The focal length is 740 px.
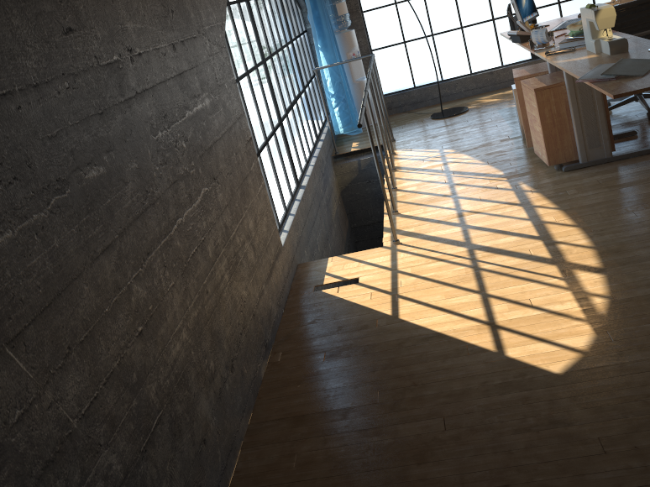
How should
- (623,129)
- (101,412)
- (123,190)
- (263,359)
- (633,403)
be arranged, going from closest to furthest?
(101,412) < (123,190) < (633,403) < (263,359) < (623,129)

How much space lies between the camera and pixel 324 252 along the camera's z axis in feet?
18.0

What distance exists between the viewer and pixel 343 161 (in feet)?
23.0

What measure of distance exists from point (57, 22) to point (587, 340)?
7.17 feet

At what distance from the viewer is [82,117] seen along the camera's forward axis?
200 cm

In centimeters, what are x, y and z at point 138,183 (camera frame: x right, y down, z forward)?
(-59, -19, 230)

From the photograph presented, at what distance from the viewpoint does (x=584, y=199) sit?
428 cm

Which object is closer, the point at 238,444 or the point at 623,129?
the point at 238,444

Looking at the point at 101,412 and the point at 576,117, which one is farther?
the point at 576,117

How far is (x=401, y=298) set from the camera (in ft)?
12.0

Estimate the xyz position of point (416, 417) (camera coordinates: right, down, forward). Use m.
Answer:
(0.32, 0.61, 2.70)

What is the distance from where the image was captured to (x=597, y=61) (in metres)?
4.10

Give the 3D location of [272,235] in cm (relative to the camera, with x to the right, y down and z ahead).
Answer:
(-28, -4, 396)

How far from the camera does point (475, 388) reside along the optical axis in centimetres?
278

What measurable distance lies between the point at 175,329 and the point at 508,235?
7.39ft

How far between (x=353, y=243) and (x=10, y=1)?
5.62m

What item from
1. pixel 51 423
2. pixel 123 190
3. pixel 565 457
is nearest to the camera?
pixel 51 423

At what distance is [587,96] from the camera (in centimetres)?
464

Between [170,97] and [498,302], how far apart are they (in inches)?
66.5

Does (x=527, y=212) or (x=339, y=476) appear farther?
(x=527, y=212)

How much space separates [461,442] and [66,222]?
146 centimetres

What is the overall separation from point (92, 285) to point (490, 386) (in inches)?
60.3

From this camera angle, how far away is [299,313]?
3.78 m
